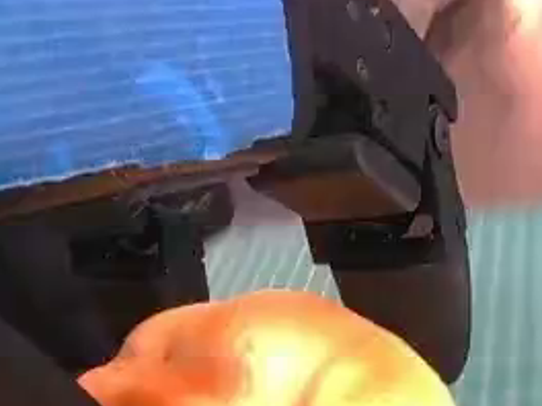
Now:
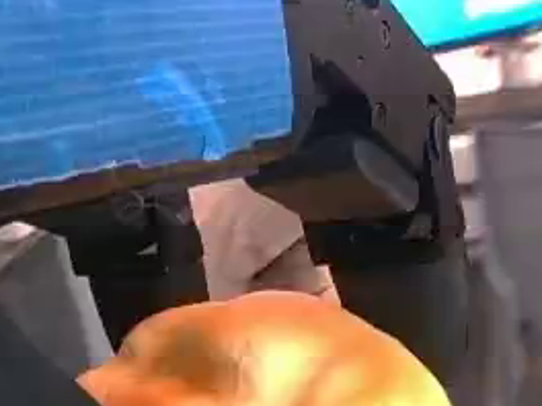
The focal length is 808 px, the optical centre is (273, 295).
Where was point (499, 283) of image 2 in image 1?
out of view
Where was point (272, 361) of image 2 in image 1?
moved
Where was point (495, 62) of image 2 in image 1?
out of view
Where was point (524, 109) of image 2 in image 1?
out of view
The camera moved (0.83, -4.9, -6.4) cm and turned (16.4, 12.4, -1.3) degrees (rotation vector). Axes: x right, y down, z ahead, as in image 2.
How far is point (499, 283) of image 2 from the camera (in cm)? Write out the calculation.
In image 1: out of view, so can't triangulate
Estimated depth ≈ 103.0 cm
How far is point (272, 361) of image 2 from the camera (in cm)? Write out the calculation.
In image 1: it moved, so can't triangulate
Estimated depth ≈ 11.6 cm
